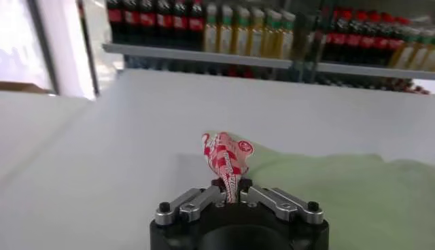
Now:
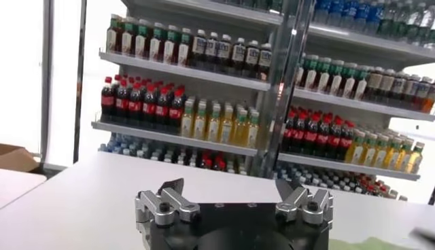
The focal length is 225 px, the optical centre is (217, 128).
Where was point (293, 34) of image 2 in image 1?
out of view
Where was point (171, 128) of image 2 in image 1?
[193, 42]
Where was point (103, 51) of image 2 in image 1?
out of view
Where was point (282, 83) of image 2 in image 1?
out of view
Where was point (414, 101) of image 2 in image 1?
out of view
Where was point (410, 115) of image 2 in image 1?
out of view
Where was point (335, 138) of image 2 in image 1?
[382, 40]
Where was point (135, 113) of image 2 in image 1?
[150, 29]
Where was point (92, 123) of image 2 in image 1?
[104, 45]
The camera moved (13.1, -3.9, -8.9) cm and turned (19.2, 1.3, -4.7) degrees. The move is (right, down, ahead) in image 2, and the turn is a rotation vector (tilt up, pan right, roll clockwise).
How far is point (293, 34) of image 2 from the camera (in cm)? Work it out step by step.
In image 1: out of view, so can't triangulate
Depth by eye ~ 103.2 cm
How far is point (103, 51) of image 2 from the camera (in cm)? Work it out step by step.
In image 1: out of view, so can't triangulate
Depth by eye ~ 116.0 cm
